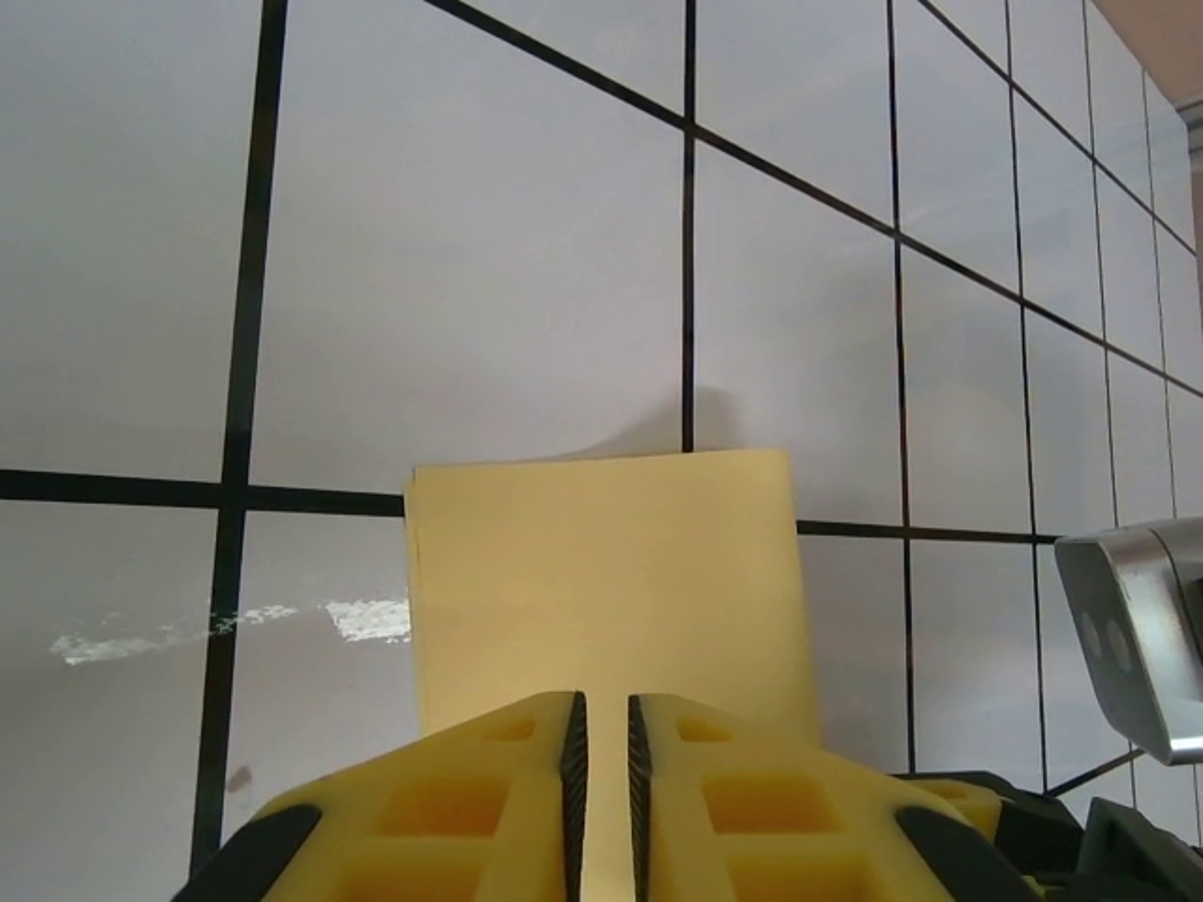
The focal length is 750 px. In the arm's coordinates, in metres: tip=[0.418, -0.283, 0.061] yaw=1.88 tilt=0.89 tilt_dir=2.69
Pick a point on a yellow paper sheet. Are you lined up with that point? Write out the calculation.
Yellow paper sheet: pixel (621, 577)
Where the gripper would land if it went straight down: (421, 677)
Gap right in the picture ≈ 0.044 m
Gap up in the picture ≈ 0.016 m
Picture right, in the arm's axes = (cos(yaw), sin(yaw)) = (cos(1.88), sin(1.88)) = (-0.304, 0.953)
Picture up, in the arm's axes = (-sin(yaw), cos(yaw)) = (-0.953, -0.304)
Move = gap right · picture right + gap up · picture up = 0.044 · (-0.304, 0.953) + 0.016 · (-0.953, -0.304) = (-0.029, 0.037) m
New position = tip + move = (0.418, -0.283) + (-0.029, 0.037) = (0.389, -0.246) m
Distance to move = √((-0.029)² + 0.037²) = 0.047 m
Lined up (within 0.02 m)? 0.047 ≥ 0.02, so no
